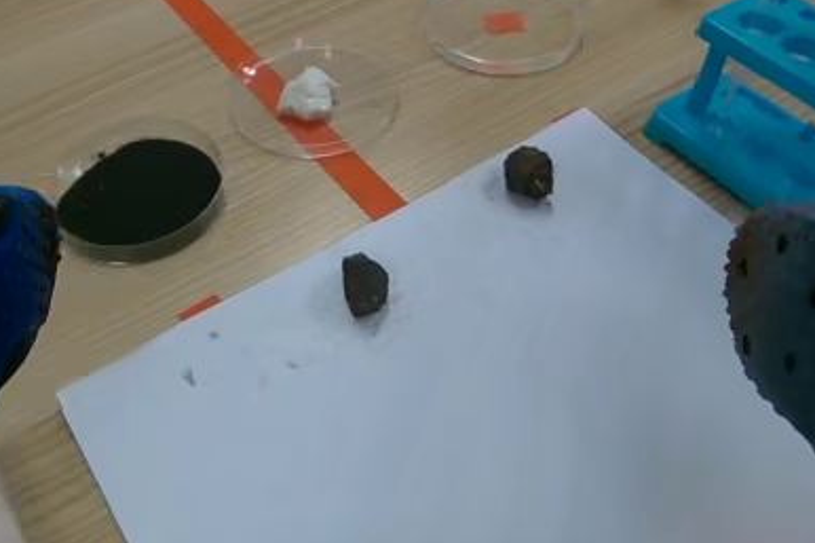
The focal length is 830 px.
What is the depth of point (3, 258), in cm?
9.9
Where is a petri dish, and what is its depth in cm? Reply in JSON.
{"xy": [505, 26], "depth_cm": 49.1}
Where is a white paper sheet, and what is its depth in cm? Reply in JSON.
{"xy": [505, 493], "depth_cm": 30.5}
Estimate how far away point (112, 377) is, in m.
0.35
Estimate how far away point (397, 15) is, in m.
0.50
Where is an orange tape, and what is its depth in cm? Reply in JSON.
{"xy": [359, 180], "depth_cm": 41.4}
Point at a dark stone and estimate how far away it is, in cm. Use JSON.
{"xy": [364, 275], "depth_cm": 35.4}
